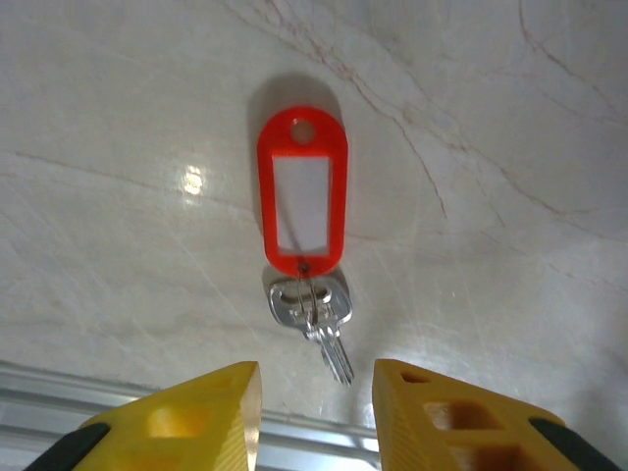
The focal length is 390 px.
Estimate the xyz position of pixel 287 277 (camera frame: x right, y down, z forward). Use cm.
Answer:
(-0.7, 1.2, 11.8)

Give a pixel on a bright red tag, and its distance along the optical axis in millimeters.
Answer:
(301, 201), 103 millimeters

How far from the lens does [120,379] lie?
150mm

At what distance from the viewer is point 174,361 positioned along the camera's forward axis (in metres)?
0.143

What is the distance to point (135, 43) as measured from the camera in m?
0.083

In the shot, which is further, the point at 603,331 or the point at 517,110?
the point at 603,331

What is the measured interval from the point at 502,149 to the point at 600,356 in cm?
9.1

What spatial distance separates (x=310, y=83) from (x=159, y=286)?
7.8 cm

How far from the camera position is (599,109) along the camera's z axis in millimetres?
86

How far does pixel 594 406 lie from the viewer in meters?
0.148

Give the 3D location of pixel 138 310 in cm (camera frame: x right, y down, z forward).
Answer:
(-5.7, 2.5, 12.8)

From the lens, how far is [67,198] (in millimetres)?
105

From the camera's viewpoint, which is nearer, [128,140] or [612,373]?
[128,140]

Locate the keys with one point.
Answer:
[312,311]

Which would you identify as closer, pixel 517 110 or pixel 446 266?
pixel 517 110

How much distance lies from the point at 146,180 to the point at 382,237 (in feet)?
0.214

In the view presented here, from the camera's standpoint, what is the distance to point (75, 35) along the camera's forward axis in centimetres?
8.2

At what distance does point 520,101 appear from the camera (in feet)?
0.283

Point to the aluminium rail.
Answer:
[294, 433]

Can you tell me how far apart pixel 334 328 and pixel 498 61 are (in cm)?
8.9
